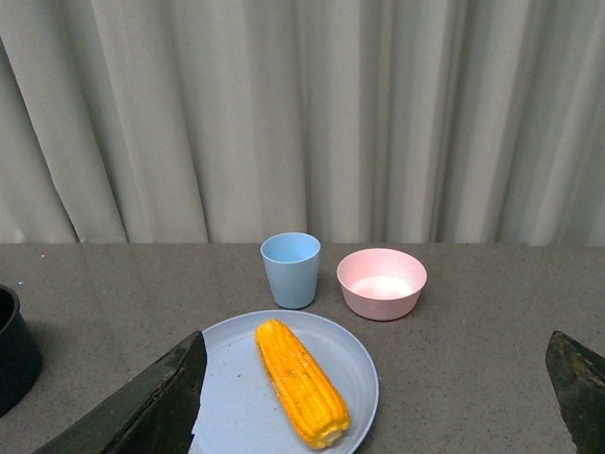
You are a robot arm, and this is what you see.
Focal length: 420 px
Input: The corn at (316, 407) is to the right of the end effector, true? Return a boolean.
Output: false
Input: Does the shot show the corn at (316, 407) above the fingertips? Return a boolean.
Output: False.
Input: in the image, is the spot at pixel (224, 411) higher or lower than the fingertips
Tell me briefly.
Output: The spot at pixel (224, 411) is lower in the image.
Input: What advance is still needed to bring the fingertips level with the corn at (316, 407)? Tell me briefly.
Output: To be level with the corn at (316, 407), the gripper must still advance 16.9 centimeters.
